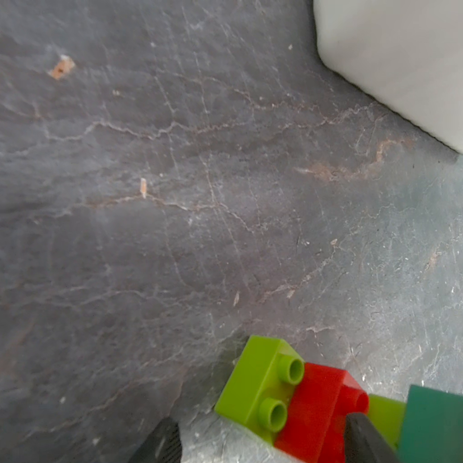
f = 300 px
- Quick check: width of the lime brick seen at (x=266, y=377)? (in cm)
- 2.4 centimeters
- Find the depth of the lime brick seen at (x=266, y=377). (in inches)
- 4.3 inches
